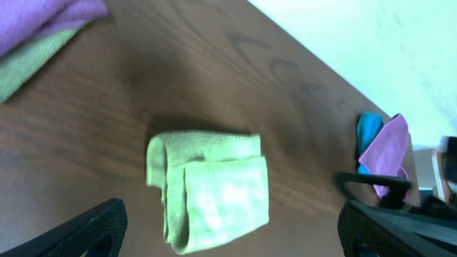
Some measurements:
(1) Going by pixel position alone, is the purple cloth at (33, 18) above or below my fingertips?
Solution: above
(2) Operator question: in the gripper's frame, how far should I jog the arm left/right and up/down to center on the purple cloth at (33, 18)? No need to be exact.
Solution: 0.14 metres left, 0.07 metres up
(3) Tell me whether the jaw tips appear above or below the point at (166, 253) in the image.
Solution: above
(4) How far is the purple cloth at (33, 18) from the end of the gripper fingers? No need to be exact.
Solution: 0.20 metres
